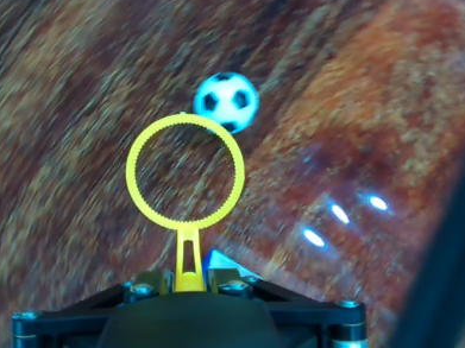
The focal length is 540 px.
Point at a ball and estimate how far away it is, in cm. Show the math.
Position in the image: (226, 100)
Endpoints: (201, 85), (254, 114)
Apparent size = sqrt((254 - 201)^2 + (114 - 85)^2) = 60 px
Physical size: about 3.4 cm
Distance from the camera = focal length * physical size / apparent size = 540 * 3.4 / 60 = 30.6 cm
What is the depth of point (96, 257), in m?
0.342
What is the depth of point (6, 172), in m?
0.338
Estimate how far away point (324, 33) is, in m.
0.323
